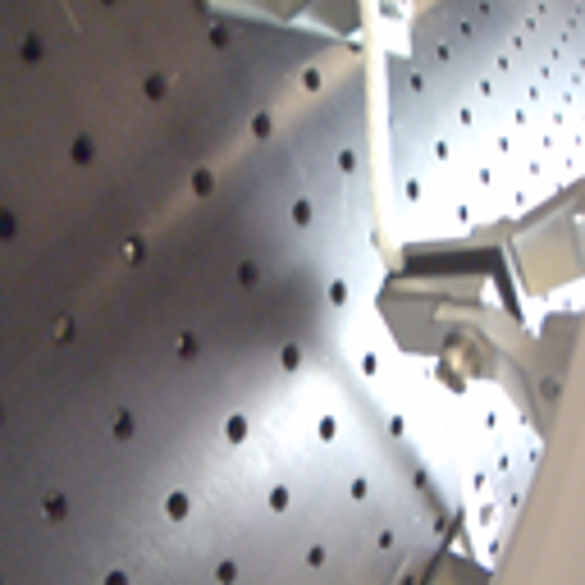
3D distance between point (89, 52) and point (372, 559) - 6 inches
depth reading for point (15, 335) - 4 inches
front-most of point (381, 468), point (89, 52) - point (89, 52)
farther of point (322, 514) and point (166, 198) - point (322, 514)
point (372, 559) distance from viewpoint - 7 inches
